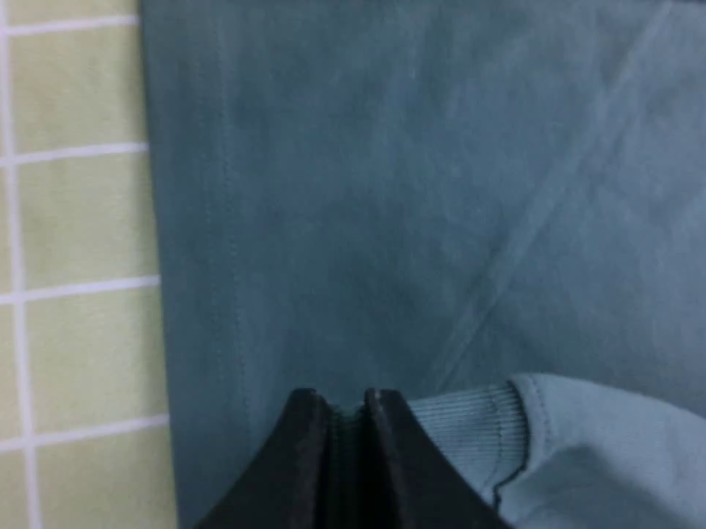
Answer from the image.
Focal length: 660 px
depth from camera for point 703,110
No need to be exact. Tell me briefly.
About 215 mm from the camera.
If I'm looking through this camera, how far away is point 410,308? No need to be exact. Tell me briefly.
Close to 196 mm.
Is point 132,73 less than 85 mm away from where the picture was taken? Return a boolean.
false
